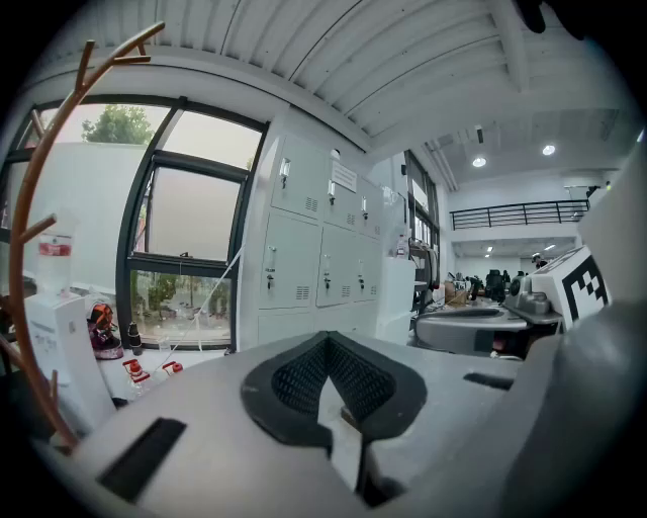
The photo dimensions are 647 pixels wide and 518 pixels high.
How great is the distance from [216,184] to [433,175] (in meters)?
6.333

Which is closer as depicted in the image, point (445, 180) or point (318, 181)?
point (318, 181)

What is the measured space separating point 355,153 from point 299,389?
213.3cm

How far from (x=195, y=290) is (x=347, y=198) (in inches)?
56.35

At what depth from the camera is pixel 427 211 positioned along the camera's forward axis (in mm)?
3860

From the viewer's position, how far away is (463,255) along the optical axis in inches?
185.51

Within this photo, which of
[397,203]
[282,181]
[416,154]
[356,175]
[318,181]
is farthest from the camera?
[416,154]

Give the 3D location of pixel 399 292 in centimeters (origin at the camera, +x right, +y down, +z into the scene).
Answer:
(65.1, 31.1, 123.0)

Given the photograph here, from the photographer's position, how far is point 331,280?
83.1 centimetres

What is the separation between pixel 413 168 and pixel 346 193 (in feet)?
14.127

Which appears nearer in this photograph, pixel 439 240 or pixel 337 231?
pixel 337 231

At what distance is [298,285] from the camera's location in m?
0.716

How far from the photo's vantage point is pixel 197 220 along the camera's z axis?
1.055m

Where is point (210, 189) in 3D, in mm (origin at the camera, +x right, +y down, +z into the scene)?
(-992, -589, 1085)

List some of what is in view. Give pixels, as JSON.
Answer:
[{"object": "window", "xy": [183, 234]}]

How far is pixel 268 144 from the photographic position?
3.525ft

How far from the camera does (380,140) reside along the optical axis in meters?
1.596

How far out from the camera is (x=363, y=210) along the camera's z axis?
1010 mm
